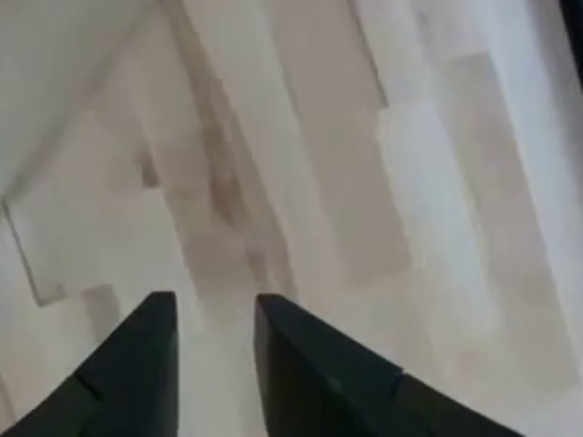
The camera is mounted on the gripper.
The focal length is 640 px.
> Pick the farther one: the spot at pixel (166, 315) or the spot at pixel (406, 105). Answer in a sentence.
The spot at pixel (406, 105) is deeper.
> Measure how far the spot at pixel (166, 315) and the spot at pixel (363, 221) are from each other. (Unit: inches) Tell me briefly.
Roughly 12 in in a straight line.
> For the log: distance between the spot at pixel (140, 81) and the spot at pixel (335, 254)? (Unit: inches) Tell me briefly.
About 6 in.
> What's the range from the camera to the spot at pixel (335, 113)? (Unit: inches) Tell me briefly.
Depth: 16 in.
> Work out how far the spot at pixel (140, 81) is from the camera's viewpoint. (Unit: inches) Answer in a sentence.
It's roughly 14 in from the lens.
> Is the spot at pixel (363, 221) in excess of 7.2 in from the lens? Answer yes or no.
yes
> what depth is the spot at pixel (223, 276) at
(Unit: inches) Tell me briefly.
15 in from the camera.
